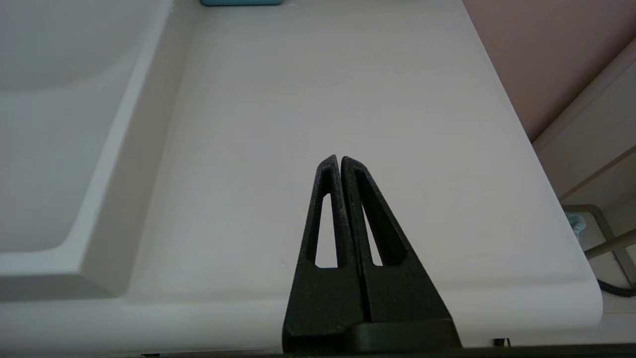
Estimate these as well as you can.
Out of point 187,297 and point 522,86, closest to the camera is point 187,297.
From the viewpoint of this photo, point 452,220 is 26.9 centimeters away.
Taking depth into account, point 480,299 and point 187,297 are 21.6 centimeters apart.
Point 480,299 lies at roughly 23.2 centimeters from the camera.
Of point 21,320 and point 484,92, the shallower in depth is point 21,320.
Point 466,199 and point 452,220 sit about 2.6 centimeters from each other.
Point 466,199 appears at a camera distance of 27.9 centimeters.
